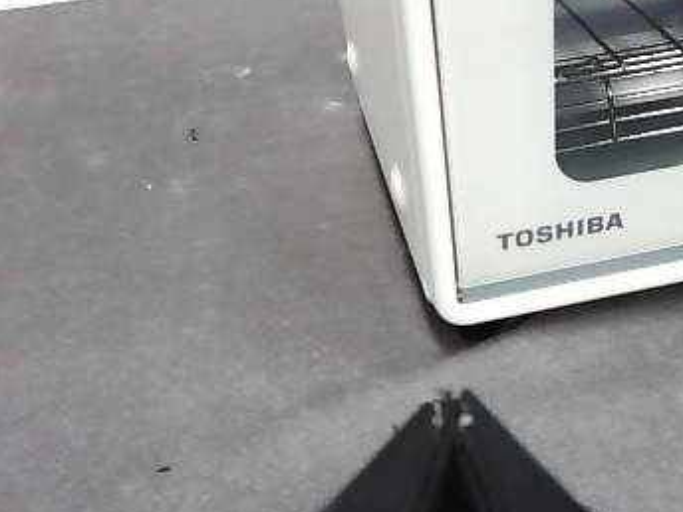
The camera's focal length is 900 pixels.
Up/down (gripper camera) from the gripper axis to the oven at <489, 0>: Up
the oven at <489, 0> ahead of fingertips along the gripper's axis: 13.4 centimetres
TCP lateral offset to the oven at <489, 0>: Right by 0.9 centimetres
